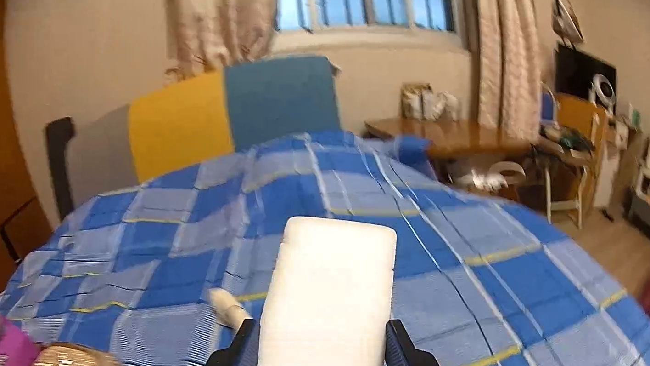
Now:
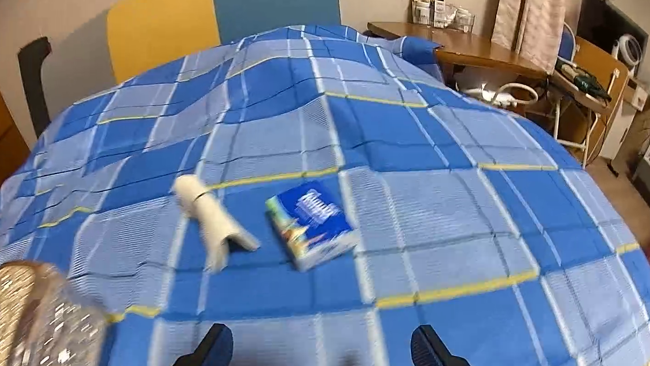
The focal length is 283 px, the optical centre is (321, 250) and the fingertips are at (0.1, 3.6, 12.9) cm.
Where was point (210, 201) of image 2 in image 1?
[240, 314]
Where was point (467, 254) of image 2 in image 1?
[454, 343]
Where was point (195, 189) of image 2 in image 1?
[225, 301]
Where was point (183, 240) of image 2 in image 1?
[218, 344]
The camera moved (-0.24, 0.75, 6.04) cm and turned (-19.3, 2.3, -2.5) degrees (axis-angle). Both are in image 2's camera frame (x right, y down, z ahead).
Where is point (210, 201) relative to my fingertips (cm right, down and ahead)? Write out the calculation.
Match in image 1: (240, 314)
Lens distortion: too large to triangulate
Depth ≈ 23.3 cm
Right of the camera ≈ -9.8 cm
Down from the camera ≈ -4.3 cm
From the fingertips = (right, down, depth) - fingertips = (-9.8, -4.3, 23.3) - (0.1, 3.6, 12.9) = (-9.9, -7.9, 10.4) cm
Is that point where the fingertips would close? no
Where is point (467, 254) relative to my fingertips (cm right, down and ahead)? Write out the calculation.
Match in image 1: (454, 343)
Lens distortion: too large to triangulate
Depth ≈ 22.9 cm
Right of the camera ≈ 13.0 cm
Down from the camera ≈ 0.3 cm
From the fingertips = (right, down, depth) - fingertips = (13.0, 0.3, 22.9) - (0.1, 3.6, 12.9) = (12.9, -3.3, 10.0) cm
Is that point where the fingertips would close? no
